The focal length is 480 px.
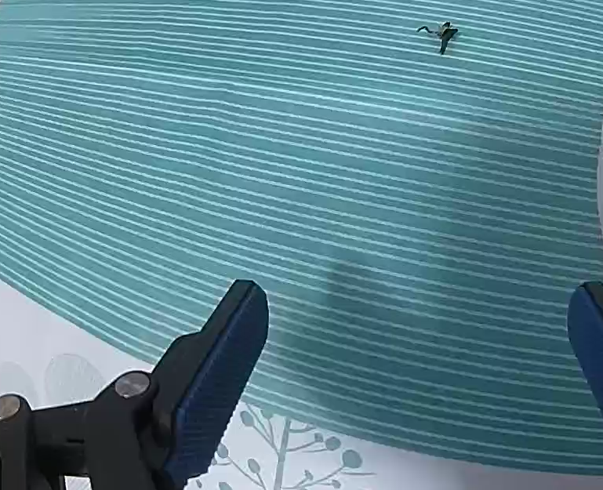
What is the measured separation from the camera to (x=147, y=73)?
8.22 inches

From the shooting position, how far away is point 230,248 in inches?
6.95

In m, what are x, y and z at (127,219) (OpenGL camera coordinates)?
(-0.073, 0.008, -0.192)

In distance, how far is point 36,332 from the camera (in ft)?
0.634

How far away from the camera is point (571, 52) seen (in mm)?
158

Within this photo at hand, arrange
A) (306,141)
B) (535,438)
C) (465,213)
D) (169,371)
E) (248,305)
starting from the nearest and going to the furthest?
(169,371), (248,305), (535,438), (465,213), (306,141)

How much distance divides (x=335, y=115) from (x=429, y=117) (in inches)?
1.40

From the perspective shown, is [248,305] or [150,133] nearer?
[248,305]

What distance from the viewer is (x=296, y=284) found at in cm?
16.7

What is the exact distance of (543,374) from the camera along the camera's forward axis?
13.8 centimetres

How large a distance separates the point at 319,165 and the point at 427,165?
0.129 feet

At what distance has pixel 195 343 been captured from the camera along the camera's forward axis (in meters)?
0.097

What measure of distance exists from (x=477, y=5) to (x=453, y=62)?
32 millimetres

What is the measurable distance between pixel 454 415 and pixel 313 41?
154mm

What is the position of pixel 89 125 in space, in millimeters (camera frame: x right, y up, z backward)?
(-104, 52, -211)

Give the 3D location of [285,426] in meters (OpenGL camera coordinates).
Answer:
(-0.008, -0.062, -0.157)

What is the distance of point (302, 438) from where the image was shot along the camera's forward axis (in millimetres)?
154

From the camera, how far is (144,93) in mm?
206

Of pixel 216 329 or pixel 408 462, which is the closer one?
pixel 216 329

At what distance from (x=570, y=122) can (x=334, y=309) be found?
0.109m

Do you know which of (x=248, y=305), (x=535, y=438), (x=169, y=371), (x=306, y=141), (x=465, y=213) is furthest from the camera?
(x=306, y=141)

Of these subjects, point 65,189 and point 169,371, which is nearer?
point 169,371

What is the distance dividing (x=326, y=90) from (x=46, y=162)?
0.472ft
